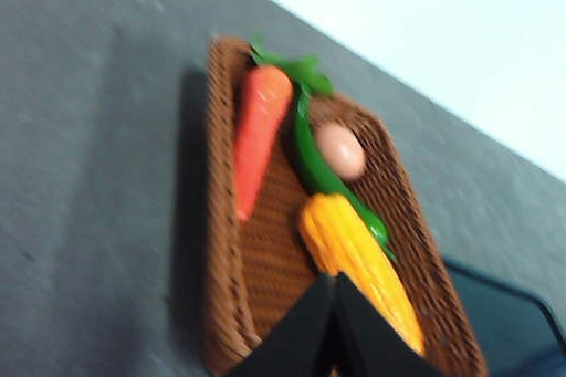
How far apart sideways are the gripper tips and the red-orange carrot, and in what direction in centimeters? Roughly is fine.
My estimate is 6 cm left.

